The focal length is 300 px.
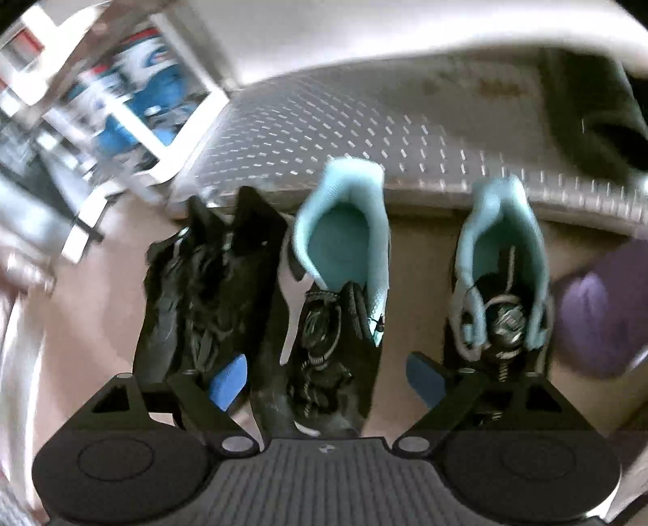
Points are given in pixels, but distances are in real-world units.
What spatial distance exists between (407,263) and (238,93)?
17.98 inches

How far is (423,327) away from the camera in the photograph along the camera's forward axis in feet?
0.804

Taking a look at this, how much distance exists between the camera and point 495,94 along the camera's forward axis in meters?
0.262

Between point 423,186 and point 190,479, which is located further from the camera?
point 423,186

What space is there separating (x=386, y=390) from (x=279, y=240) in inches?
6.04

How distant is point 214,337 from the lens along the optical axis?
0.728 ft

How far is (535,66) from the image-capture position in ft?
0.861

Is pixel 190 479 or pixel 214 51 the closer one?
pixel 190 479

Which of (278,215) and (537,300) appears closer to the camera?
(537,300)

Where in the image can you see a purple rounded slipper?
(599, 319)

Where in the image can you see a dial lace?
(331, 323)

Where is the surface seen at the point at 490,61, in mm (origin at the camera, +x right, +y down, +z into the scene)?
(225, -304, 290)

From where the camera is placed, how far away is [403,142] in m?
0.272

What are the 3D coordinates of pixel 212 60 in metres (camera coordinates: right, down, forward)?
(-0.216, -0.408, 0.420)

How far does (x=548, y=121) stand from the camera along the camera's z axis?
0.223 meters

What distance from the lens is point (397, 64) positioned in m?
0.343

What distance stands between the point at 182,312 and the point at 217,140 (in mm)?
299

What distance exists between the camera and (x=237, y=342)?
0.717 feet

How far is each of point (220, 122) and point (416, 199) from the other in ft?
1.235
